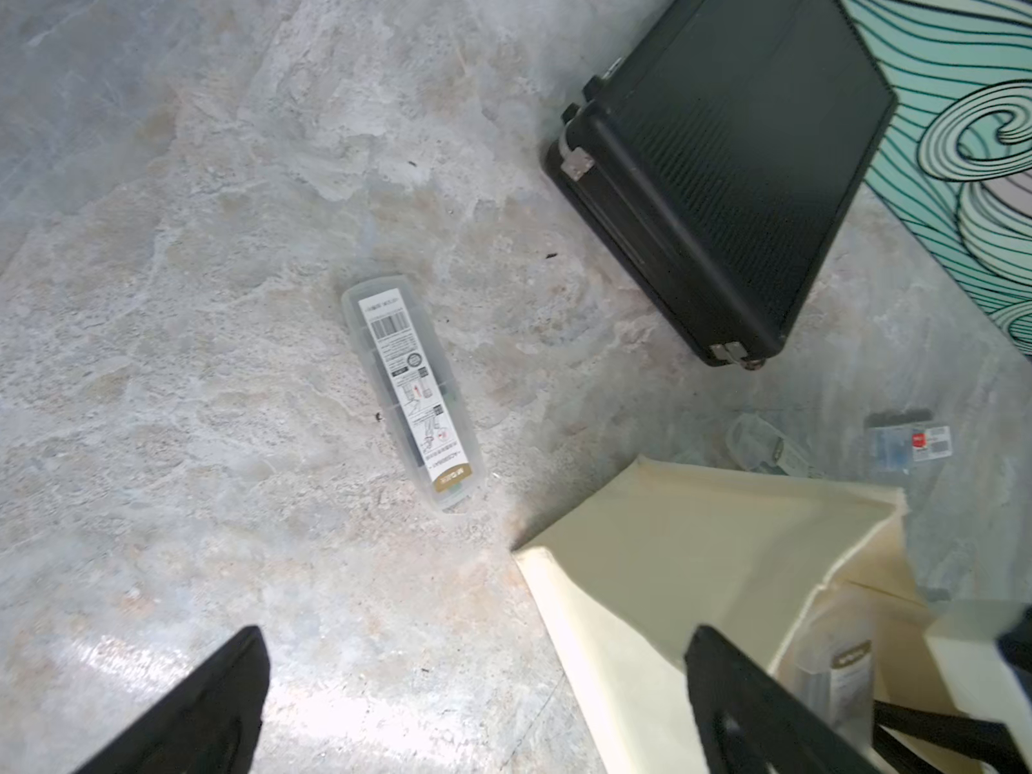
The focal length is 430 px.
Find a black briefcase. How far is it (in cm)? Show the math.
Position in the image: (710, 157)
Edge pixels: (647, 34), (827, 250)
Span in pixels = √((827 − 647)² + (250 − 34)²) = 281 px
Actual span ≈ 20.1 cm
Depth = focal length × actual span / span in pixels = 430 × 20.1 / 281 = 30.8 cm
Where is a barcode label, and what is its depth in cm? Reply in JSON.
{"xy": [391, 324], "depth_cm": 24.8}
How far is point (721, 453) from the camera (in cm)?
36.3
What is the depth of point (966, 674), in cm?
15.5
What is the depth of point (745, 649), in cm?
15.5
